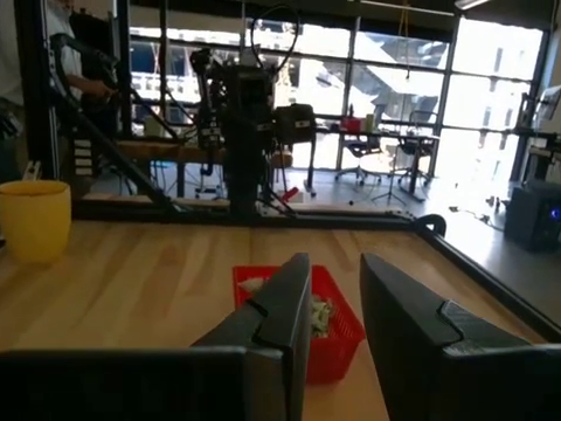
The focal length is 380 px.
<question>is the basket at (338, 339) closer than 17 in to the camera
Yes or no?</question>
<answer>Yes</answer>
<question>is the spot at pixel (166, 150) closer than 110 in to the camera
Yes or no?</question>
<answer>Yes</answer>
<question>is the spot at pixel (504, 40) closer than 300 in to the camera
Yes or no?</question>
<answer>Yes</answer>
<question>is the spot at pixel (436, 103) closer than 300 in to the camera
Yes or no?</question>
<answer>Yes</answer>
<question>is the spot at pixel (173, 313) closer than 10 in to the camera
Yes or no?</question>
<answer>No</answer>
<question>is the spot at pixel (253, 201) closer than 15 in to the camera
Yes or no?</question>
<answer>No</answer>
